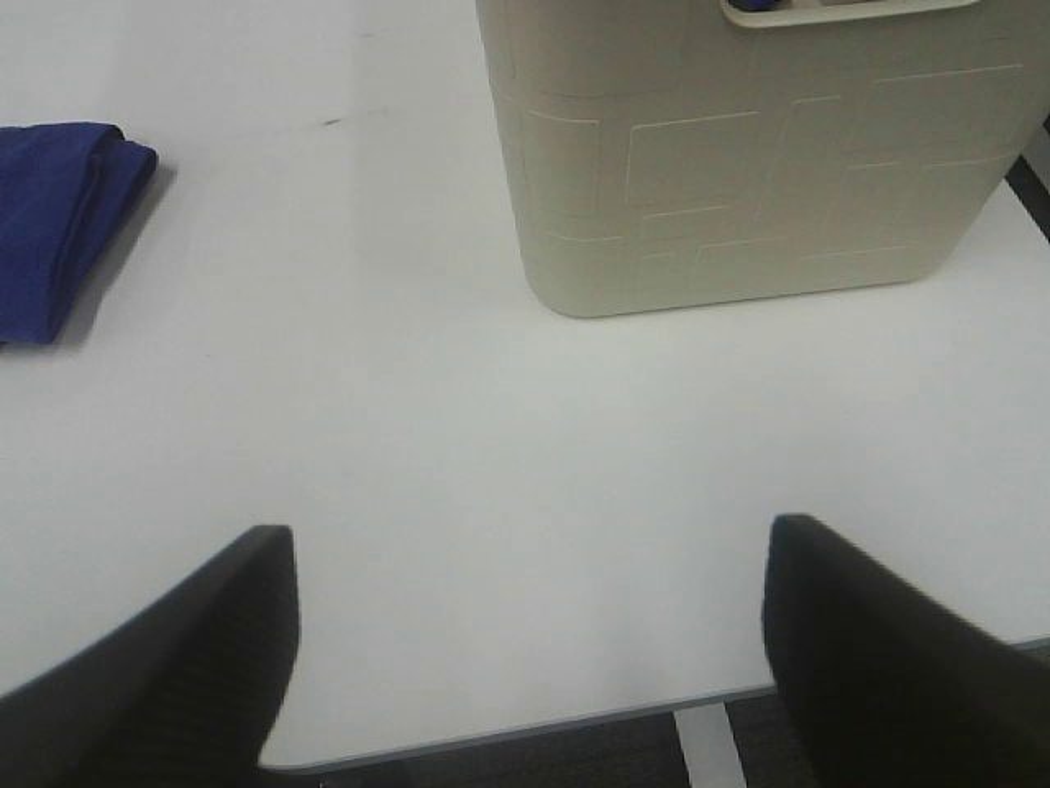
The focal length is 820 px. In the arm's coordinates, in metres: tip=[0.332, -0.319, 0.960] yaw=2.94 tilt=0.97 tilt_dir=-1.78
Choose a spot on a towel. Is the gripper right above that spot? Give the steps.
Towel: pixel (71, 176)
Where the gripper would land: (510, 779)
Offset right in the image ~ -0.214 m
Offset up in the image ~ 0.266 m
Image right, in the arm's axes = (cos(yaw), sin(yaw)) = (cos(2.94), sin(2.94)) = (-0.980, 0.200)
Image up, in the arm's axes = (-sin(yaw), cos(yaw)) = (-0.200, -0.980)
Move = offset right * image right + offset up * image up = -0.214 * (-0.980, 0.200) + 0.266 * (-0.200, -0.980) = (0.157, -0.303) m
Goal = tip + move = (0.332, -0.319) + (0.157, -0.303) = (0.489, -0.622) m
Distance to move = sqrt(0.157**2 + (-0.303)**2) = 0.341 m
Lined up (within 0.02 m)? 0.341 >= 0.02, so no
